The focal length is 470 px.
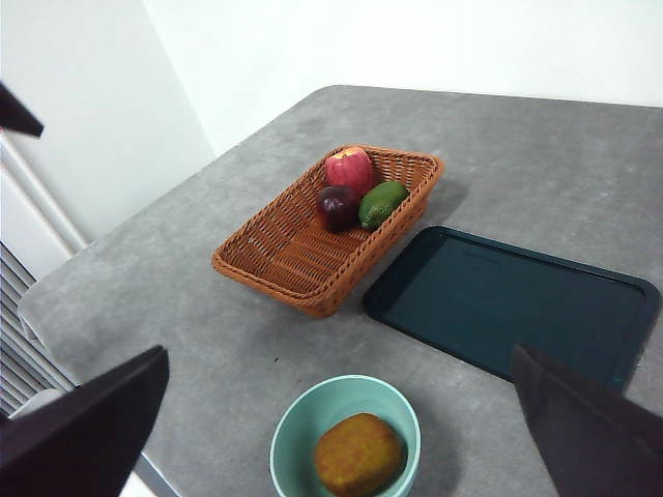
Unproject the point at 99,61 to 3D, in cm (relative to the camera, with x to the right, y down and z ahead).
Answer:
(-68.6, -53.1, 134.2)

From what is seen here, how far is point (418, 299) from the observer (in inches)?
20.73

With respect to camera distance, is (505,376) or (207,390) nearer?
(505,376)

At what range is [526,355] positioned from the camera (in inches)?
4.49

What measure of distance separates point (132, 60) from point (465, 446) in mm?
1439

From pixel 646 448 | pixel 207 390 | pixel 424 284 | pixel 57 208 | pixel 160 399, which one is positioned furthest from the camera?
pixel 57 208

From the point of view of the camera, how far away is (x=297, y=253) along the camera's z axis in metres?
0.634

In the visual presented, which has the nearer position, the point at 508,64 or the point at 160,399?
the point at 160,399

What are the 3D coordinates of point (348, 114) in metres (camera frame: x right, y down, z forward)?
(0.018, -0.269, 0.946)

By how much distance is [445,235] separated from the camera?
0.594m

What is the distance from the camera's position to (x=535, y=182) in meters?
0.634

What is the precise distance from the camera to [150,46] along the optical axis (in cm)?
142.6

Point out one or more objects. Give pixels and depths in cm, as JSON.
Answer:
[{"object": "red fruit", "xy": [350, 165], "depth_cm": 64.9}, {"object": "green fruit", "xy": [381, 203], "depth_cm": 59.0}, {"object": "dark teal tray", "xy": [518, 299], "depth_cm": 49.1}, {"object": "bowl", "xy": [299, 424], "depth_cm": 41.0}, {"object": "dark purple-red fruit", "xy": [338, 205], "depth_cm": 60.7}]

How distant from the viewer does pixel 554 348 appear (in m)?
0.438

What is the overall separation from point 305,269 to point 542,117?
462 millimetres

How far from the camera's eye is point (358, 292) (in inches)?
22.20

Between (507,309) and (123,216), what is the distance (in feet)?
4.541

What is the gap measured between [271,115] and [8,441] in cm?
132.4
